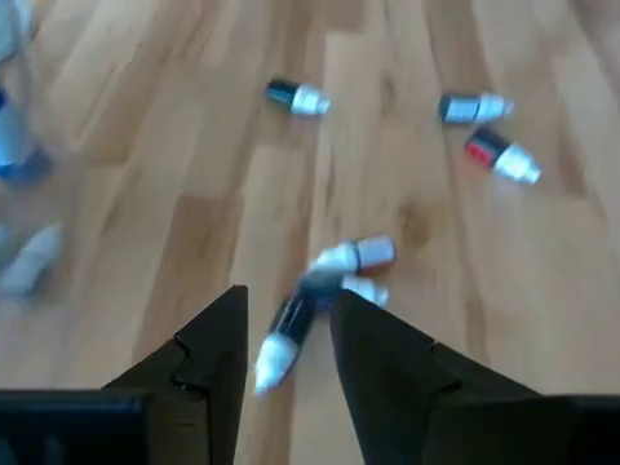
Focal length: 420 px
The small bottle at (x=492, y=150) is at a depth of 10.9 inches.
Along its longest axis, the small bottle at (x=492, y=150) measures 1.9 inches.
